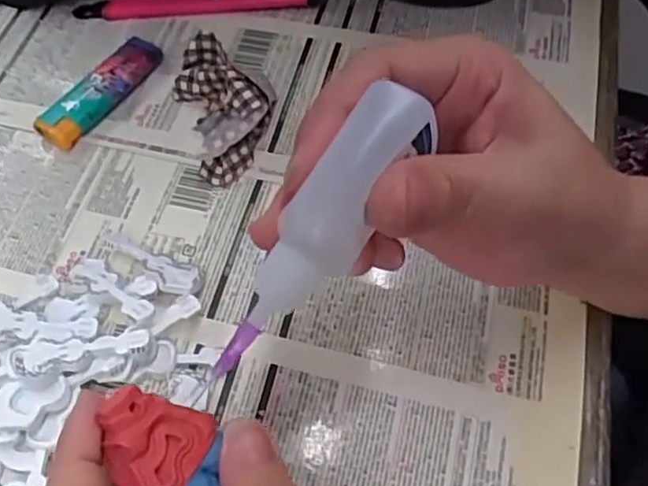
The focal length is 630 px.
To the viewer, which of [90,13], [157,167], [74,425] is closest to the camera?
[74,425]

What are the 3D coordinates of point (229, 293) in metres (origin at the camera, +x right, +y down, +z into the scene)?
(-0.041, 0.022, 0.267)

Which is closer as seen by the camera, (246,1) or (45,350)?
(45,350)

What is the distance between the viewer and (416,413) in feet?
0.812

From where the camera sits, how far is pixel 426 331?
0.264 meters

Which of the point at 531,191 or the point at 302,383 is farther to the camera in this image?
the point at 302,383

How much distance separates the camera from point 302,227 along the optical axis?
0.167 meters

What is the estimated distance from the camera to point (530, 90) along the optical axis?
0.648ft

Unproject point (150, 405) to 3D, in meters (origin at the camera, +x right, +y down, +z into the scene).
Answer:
(-0.049, 0.046, 0.171)

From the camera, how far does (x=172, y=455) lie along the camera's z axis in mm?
166

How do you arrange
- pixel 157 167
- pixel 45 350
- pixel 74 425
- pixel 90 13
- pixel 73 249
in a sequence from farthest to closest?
pixel 90 13, pixel 157 167, pixel 73 249, pixel 45 350, pixel 74 425

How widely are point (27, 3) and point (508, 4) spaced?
0.915 ft

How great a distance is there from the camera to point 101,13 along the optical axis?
0.360 meters

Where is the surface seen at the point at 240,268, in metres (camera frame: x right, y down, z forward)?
(-0.037, 0.011, 0.274)

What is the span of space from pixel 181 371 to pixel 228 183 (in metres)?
0.096

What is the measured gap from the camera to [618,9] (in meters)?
0.395

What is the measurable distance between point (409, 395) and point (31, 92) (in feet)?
0.817

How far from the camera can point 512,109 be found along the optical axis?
195 millimetres

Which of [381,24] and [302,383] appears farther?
[381,24]

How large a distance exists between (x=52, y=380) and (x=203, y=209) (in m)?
0.104

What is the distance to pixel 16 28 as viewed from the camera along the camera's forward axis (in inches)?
14.09

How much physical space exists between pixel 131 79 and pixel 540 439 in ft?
0.838

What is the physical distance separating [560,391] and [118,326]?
18.1cm
